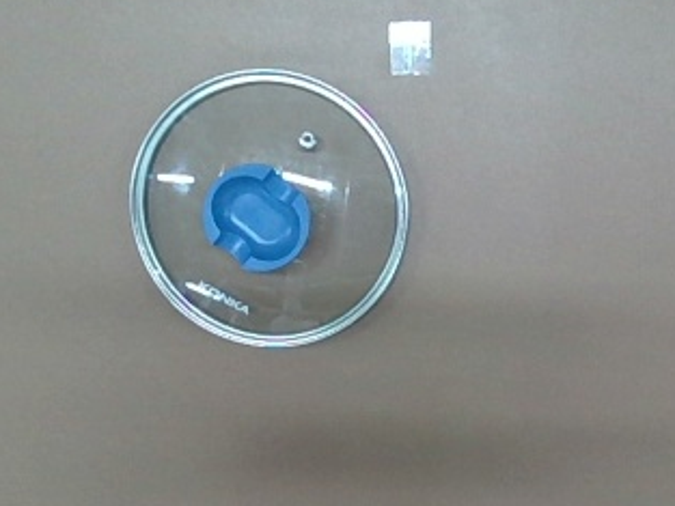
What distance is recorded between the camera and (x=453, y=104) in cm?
52.6

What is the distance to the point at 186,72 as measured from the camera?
536 millimetres

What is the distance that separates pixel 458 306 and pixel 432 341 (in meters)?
0.028

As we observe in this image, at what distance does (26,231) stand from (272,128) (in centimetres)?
17.1

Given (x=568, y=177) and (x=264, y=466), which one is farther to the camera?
(x=264, y=466)

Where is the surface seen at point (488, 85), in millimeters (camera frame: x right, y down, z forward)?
(94, -102, 523)

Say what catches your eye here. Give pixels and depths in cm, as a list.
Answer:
- blue knob (257, 220): 49.0 cm

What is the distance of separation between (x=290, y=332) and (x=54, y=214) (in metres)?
0.165

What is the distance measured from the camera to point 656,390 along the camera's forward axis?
0.538 m

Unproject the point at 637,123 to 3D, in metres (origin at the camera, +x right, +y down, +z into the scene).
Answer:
(0.187, -0.081, 0.519)

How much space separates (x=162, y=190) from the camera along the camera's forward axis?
543 mm

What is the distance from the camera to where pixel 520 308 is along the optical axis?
0.539 metres

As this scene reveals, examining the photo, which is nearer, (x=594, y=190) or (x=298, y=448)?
(x=594, y=190)

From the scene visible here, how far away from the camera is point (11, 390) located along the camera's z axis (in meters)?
0.569

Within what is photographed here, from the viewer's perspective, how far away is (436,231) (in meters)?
0.537

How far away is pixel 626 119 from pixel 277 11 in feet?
0.732

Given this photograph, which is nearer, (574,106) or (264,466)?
(574,106)

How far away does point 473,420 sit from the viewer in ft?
1.804
